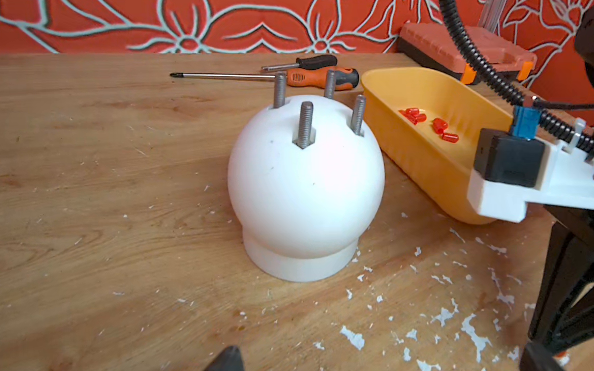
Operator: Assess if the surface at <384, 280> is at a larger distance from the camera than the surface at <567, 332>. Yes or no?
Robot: Yes
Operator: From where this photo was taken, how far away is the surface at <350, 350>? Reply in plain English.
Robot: About 9.5 inches from the camera.
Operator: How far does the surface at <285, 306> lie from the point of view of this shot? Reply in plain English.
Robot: Approximately 10.5 inches.
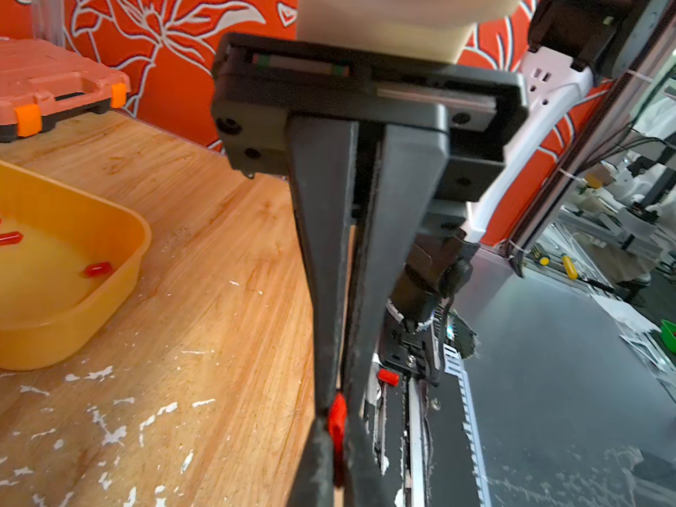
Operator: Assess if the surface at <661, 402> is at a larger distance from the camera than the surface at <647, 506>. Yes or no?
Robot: Yes
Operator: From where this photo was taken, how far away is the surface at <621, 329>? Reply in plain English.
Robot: About 28.2 inches from the camera.
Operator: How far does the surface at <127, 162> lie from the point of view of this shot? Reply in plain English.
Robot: Approximately 21.9 inches.
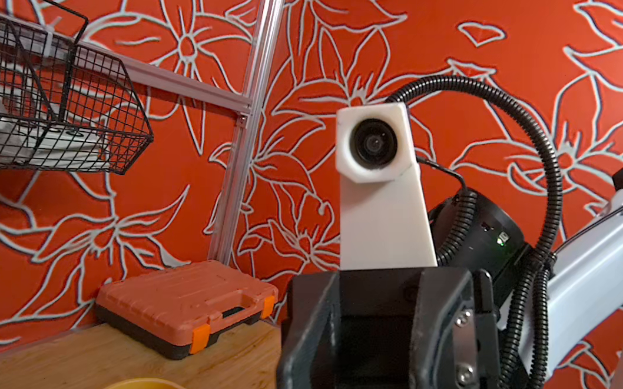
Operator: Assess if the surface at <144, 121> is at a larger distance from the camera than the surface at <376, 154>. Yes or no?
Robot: Yes
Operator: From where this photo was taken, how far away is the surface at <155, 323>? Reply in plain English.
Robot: About 25.8 inches from the camera.
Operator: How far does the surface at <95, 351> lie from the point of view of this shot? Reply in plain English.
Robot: Approximately 24.9 inches.
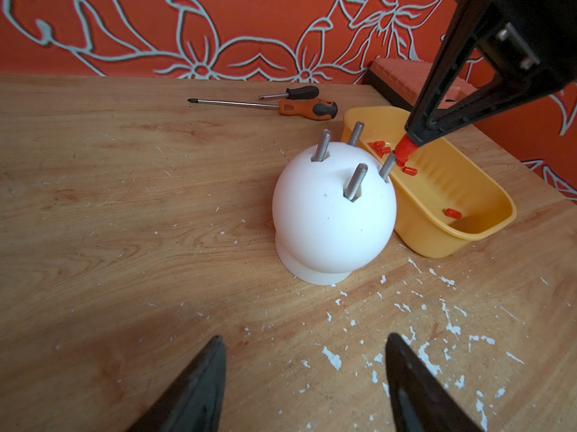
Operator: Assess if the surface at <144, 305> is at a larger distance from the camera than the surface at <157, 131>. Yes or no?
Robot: No
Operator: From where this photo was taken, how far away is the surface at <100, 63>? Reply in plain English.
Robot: About 16.2 inches from the camera.
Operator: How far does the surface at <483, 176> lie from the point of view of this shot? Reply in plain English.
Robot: Approximately 13.1 inches.
